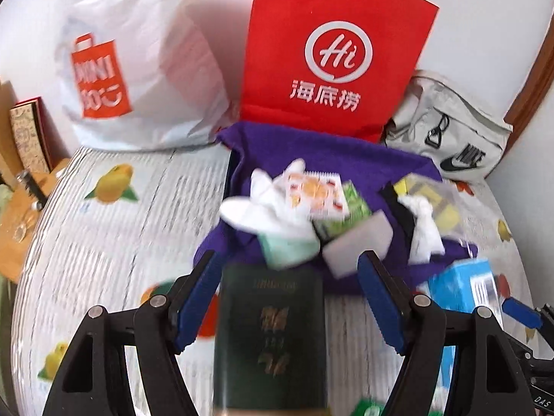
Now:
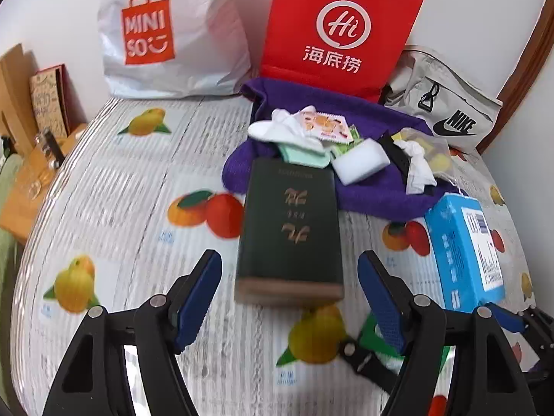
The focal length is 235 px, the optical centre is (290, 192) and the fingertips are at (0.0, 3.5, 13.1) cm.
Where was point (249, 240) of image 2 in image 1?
[223, 371]
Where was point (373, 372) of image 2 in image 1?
out of view
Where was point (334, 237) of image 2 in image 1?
[318, 363]
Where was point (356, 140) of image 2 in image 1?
[353, 211]
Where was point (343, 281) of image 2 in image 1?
[327, 404]
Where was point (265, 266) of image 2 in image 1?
[241, 398]
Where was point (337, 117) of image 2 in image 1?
[331, 177]
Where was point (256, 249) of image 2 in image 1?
[231, 380]
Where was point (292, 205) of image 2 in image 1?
[269, 331]
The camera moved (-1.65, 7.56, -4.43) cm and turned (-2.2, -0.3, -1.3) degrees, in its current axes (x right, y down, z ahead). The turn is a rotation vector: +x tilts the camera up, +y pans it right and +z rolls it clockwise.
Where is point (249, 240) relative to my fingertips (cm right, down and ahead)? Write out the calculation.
In image 1: (223, 371)
Lens distortion: too large to triangulate
Depth ≈ 16.2 cm
Right of the camera = (x − centre x) × depth / focal length = (249 − 290) × 16.2 / 235 = -2.8 cm
Down from the camera = (y − centre y) × depth / focal length = (240 − 192) × 16.2 / 235 = 3.3 cm
Offset = (right, down, depth) − fingertips = (-2.8, 3.3, 16.2) − (0.0, 3.5, 13.1) = (-2.8, -0.2, 3.1) cm
Between the fingers? no
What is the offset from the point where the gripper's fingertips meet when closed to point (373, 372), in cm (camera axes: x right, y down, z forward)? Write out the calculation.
In image 1: out of view, so can't triangulate
Depth ≈ 16.6 cm
Right of the camera ≈ 8.0 cm
Down from the camera ≈ 17.2 cm
Offset = (right, down, depth) − fingertips = (8.0, 17.2, 16.6) − (0.0, 3.5, 13.1) = (8.0, 13.7, 3.5) cm
Between the fingers? no
